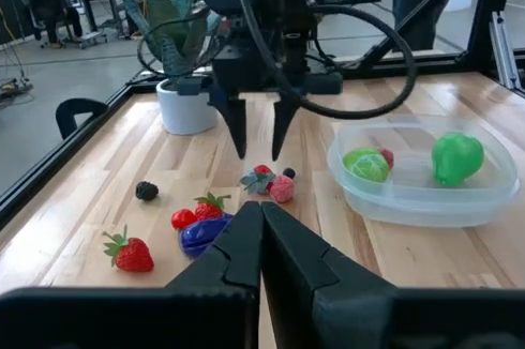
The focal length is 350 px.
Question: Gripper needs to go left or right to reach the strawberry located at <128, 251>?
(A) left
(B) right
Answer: A

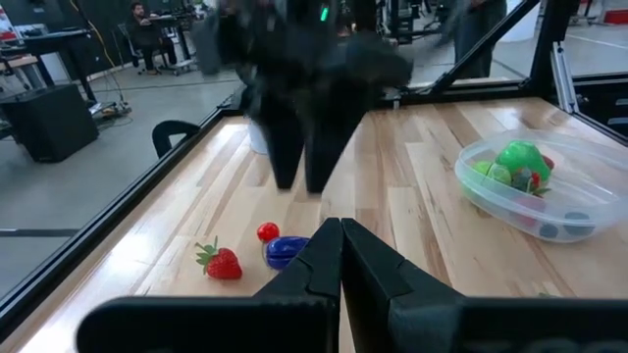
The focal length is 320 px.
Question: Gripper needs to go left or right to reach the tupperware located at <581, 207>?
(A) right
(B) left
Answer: A

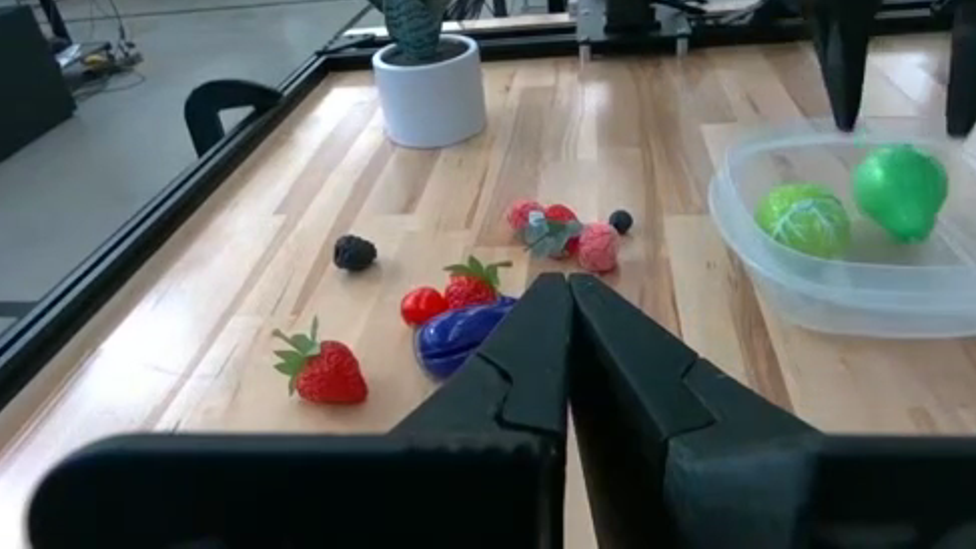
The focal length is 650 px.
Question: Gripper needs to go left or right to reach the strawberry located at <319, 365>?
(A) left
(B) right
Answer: A

